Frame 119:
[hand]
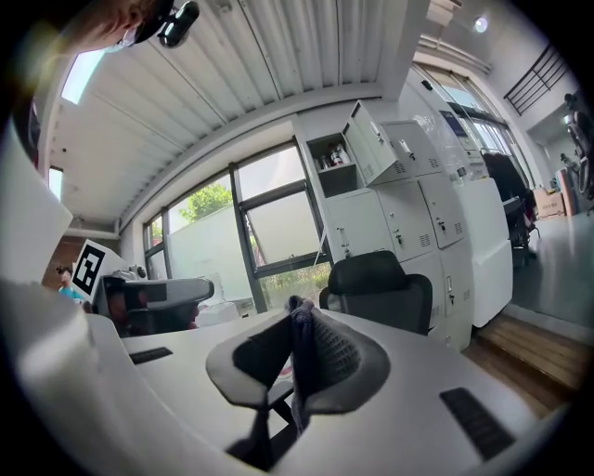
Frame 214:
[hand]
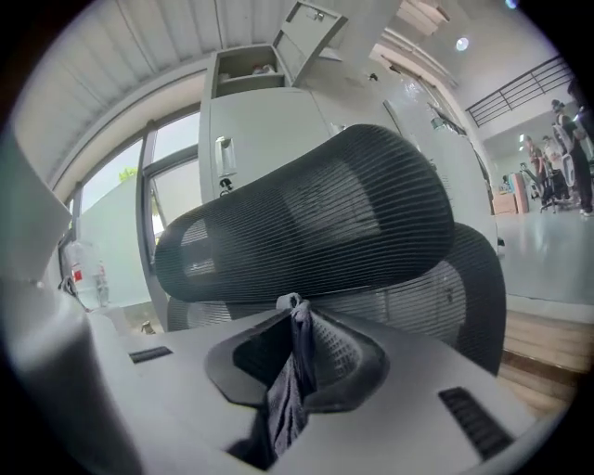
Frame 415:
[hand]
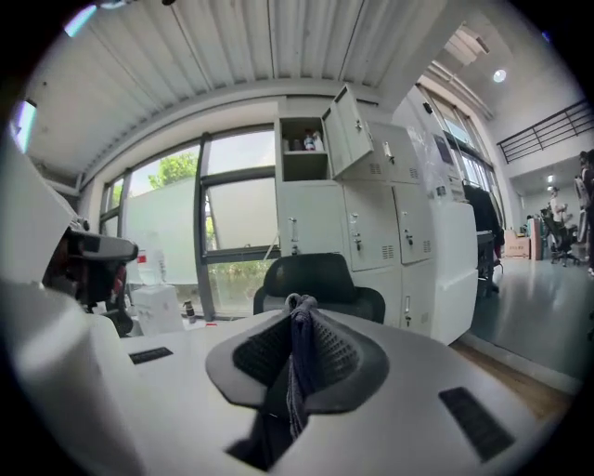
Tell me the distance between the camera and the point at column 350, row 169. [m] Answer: From the viewpoint of this photo, the point at column 350, row 169 is 0.57 m away.
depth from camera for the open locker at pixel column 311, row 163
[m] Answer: The open locker at pixel column 311, row 163 appears at a camera distance of 0.82 m.
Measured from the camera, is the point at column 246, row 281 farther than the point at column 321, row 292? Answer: Yes
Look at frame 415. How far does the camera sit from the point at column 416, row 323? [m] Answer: Looking through the camera, the point at column 416, row 323 is about 0.65 m away.
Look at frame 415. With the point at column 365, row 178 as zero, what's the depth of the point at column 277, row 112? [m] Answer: The additional distance from the camera to the point at column 277, row 112, beyond the point at column 365, row 178, is 0.62 m.
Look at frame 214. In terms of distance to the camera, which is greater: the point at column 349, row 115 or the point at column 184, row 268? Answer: Between the point at column 184, row 268 and the point at column 349, row 115, the one that lies farther from the camera is the point at column 349, row 115.
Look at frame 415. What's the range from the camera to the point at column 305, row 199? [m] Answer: Along the camera's viewing axis, the point at column 305, row 199 is 0.66 m out.
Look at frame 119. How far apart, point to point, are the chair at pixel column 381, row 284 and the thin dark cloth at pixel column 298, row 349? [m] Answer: A straight line from the chair at pixel column 381, row 284 to the thin dark cloth at pixel column 298, row 349 would be 0.59 m long.
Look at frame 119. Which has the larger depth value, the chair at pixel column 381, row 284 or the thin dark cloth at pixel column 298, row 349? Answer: Comparing how far the chair at pixel column 381, row 284 and the thin dark cloth at pixel column 298, row 349 are from the camera, the farther is the chair.
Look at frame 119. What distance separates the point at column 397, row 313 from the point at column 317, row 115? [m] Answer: The real-world distance between the point at column 397, row 313 and the point at column 317, row 115 is approximately 1.98 m.
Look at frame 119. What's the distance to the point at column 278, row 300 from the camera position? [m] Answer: The point at column 278, row 300 is at a depth of 1.63 m.
